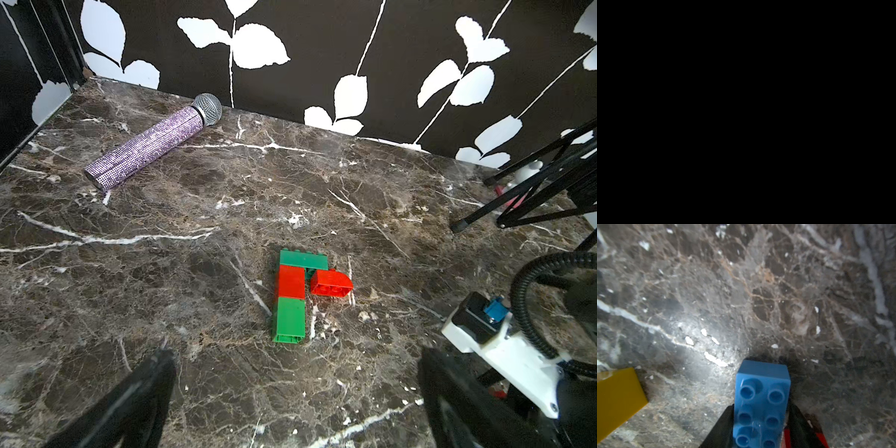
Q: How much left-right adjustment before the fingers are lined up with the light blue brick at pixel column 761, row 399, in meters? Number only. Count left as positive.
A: -0.001
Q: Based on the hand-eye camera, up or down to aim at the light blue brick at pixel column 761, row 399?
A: up
